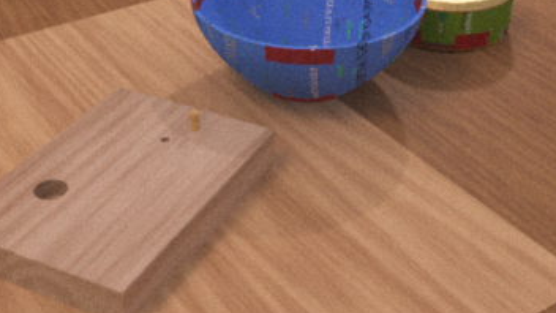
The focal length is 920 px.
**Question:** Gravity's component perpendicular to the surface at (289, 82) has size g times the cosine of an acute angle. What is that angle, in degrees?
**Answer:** 54

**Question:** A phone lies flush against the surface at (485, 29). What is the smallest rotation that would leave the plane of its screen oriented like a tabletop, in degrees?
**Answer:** 90

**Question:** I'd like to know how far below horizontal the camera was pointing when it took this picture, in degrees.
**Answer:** 34

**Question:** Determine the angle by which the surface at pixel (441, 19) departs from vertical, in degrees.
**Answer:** 0

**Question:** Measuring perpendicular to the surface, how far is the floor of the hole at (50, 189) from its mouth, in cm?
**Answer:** 1

